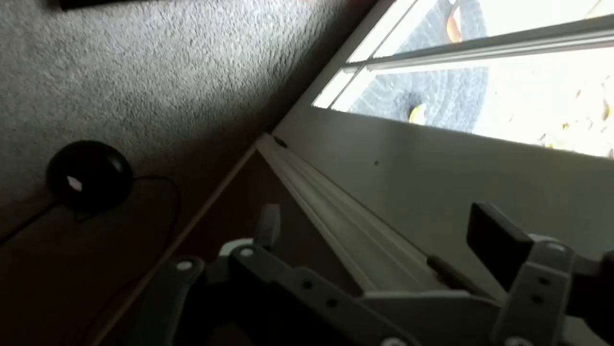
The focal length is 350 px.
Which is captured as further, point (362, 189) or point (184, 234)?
point (184, 234)

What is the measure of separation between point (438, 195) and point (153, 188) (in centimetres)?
98.5

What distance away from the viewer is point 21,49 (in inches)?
36.92

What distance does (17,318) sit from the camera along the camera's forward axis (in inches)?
43.61

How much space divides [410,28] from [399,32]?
8.2 cm

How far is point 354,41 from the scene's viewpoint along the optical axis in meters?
1.118

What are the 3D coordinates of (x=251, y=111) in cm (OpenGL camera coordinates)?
(-18.8, 20.6, -114.9)

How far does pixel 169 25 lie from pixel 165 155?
0.387m

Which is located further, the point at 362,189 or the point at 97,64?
the point at 97,64

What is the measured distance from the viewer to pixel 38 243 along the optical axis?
1.069 meters

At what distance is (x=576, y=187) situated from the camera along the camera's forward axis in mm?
267

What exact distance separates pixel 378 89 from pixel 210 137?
0.595 m

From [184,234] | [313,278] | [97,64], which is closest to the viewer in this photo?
[313,278]

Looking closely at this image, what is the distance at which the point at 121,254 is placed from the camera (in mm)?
1146

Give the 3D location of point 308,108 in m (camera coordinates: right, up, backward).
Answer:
(-0.003, 0.193, -1.025)

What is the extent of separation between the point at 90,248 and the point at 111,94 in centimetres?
48.9

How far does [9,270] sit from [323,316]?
1.363 meters

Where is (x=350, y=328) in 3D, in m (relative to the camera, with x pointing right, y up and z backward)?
(0.009, -0.032, -0.074)

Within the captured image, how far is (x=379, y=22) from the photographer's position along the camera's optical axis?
1046 mm

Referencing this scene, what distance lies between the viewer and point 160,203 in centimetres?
114.3

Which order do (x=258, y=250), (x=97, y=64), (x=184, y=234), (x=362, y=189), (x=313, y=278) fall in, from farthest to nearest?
1. (x=184, y=234)
2. (x=97, y=64)
3. (x=362, y=189)
4. (x=258, y=250)
5. (x=313, y=278)

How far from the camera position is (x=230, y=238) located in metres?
0.777

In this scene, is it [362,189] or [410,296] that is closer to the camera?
[410,296]
